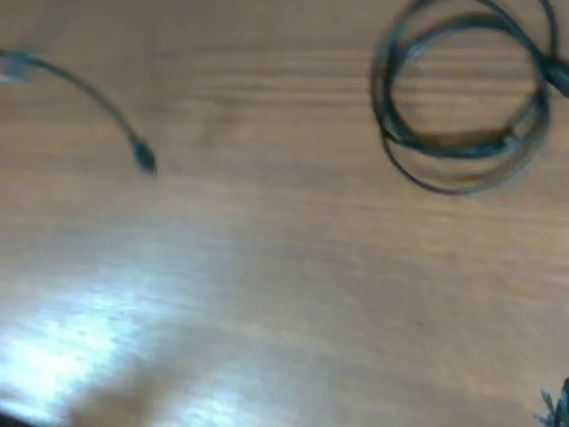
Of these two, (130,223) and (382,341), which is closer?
(382,341)

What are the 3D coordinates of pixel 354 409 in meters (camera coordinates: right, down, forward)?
(0.048, 0.135, 0.429)

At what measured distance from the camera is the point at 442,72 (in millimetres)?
377

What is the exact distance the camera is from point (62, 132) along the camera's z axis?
0.551 meters

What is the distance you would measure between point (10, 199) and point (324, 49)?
0.363m

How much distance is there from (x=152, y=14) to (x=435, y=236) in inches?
11.35

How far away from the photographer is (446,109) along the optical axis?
37.9 cm

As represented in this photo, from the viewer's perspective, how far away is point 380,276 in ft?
1.347

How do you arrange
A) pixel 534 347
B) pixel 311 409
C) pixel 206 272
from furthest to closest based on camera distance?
pixel 206 272
pixel 311 409
pixel 534 347

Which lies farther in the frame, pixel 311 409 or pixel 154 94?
pixel 154 94

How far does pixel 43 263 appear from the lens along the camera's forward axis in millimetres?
578

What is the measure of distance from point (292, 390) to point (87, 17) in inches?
14.16

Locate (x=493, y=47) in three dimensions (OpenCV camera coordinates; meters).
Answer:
(0.125, -0.099, 0.362)

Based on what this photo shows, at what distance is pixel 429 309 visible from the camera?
15.58 inches

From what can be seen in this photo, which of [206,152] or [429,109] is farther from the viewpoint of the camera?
[206,152]

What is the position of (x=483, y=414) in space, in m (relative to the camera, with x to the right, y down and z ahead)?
(0.123, 0.124, 0.385)

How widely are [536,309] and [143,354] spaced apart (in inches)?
12.55

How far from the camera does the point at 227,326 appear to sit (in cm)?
47.6

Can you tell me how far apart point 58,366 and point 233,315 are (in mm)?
214

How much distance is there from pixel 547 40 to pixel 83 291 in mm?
429

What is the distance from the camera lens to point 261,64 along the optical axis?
44.2 cm

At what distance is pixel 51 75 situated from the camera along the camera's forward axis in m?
0.552

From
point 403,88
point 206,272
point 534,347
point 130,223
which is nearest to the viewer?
point 534,347
